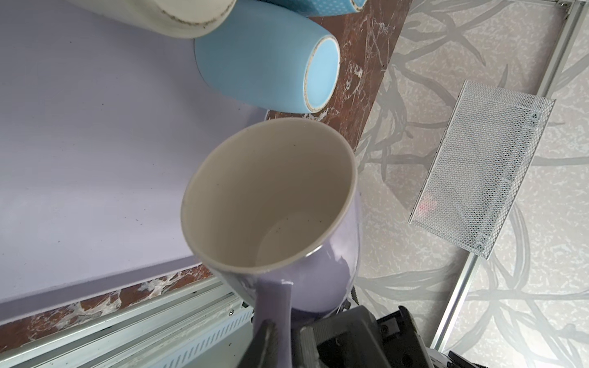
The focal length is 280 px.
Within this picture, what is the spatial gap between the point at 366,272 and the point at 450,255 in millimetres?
233

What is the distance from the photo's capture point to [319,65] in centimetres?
21.1

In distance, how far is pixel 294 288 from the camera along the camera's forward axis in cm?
12.1

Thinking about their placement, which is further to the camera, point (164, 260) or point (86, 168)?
point (164, 260)

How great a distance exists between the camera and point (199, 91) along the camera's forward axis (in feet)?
0.841

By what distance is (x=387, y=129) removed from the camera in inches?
31.01

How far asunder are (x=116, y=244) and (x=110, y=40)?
15.1cm

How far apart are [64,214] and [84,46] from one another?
4.20 inches

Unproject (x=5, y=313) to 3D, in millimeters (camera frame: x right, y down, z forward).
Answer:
(-183, 76, 191)

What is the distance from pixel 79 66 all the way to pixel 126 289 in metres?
0.192

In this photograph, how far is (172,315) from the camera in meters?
0.347

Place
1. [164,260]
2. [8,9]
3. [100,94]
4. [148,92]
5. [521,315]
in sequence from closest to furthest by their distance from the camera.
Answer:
[8,9] < [100,94] < [148,92] < [164,260] < [521,315]

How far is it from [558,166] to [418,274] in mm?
414

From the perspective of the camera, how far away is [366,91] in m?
0.648

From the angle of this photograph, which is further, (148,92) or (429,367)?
(148,92)

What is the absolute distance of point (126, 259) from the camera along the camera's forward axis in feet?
0.851

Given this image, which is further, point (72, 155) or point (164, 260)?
point (164, 260)

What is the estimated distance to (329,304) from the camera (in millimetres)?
147

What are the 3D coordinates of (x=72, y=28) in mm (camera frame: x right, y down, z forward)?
(-129, -85, 168)

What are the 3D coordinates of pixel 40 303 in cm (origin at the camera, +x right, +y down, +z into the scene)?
(-17.5, 7.7, 20.6)

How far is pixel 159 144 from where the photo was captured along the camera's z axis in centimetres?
24.3

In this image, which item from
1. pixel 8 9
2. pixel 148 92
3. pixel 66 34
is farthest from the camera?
pixel 148 92

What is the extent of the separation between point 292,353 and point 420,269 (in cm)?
72.3
